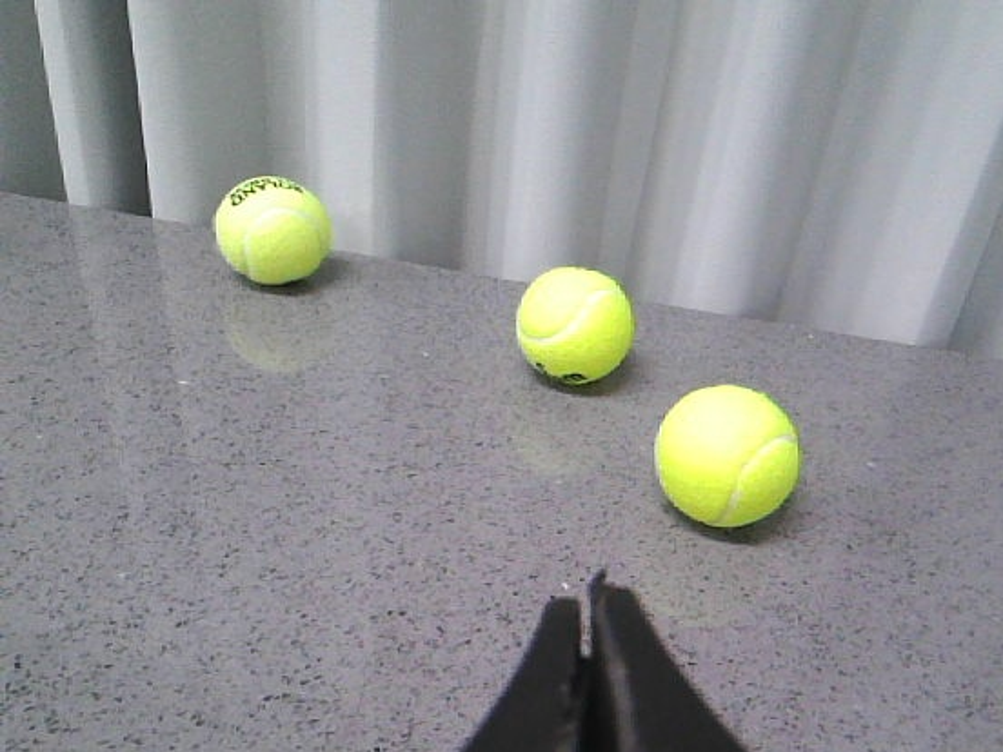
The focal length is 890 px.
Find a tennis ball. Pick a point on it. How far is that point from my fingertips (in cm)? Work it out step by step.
Where the fingertips would meet: pixel (598, 660), depth ≈ 11.7 cm
Tennis ball: pixel (724, 445), depth ≈ 39.7 cm
Ahead = object depth − fingertip depth = 39.7 − 11.7 = 28.0 cm
Right of the fingertips ≈ 6.3 cm
Down from the fingertips ≈ -1.8 cm
Total distance = √(ahead² + right² + down²) = √(28.0² + 6.3² + (-1.8)²) = 28.8 cm
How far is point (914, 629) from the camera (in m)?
0.388
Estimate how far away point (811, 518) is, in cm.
44.6
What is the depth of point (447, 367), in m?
0.522
